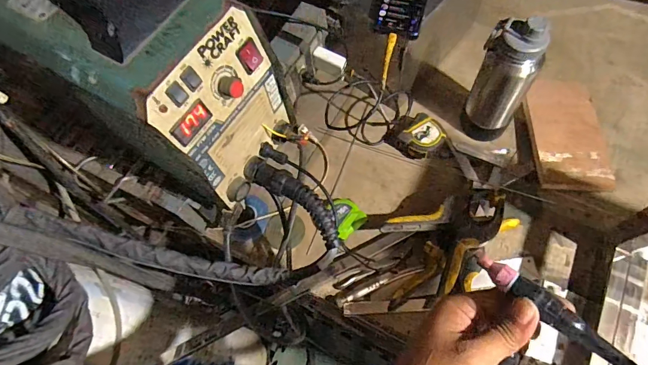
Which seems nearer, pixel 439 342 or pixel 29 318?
pixel 439 342

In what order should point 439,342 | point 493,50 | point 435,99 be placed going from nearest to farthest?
point 439,342, point 493,50, point 435,99

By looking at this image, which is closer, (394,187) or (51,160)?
(51,160)

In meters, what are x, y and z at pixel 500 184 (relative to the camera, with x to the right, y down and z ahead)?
(0.325, 0.004, 0.686)

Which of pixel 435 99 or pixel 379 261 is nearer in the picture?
pixel 379 261

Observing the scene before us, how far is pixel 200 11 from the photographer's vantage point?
37.2 centimetres

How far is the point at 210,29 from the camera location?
374 millimetres

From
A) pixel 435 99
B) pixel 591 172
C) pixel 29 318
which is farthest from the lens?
pixel 435 99

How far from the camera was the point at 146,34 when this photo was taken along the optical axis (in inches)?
14.27

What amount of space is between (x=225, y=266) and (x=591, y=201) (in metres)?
0.624

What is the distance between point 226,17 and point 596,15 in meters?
0.898

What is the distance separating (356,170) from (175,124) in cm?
41.8

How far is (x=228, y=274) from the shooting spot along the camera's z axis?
495mm

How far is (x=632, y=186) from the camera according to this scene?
659mm

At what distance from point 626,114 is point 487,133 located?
27.6cm

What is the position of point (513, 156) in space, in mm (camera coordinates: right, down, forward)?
(365, -50, 714)

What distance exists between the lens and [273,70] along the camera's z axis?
46.8cm

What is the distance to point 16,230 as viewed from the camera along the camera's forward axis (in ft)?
1.418

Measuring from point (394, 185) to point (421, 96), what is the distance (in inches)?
8.46

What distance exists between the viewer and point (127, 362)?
61.3 centimetres

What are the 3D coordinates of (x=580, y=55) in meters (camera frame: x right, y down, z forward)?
(0.567, -0.281, 0.812)

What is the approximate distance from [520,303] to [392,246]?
403 millimetres

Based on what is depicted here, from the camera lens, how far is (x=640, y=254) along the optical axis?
0.564 metres
